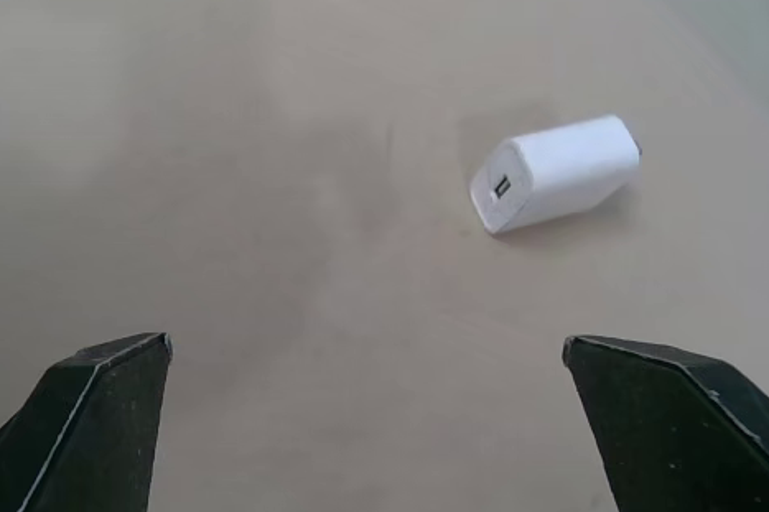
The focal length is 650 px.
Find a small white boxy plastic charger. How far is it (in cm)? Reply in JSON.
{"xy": [559, 172], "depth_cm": 22.4}
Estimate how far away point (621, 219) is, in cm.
26.9
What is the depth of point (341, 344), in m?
0.22
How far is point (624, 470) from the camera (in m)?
0.09
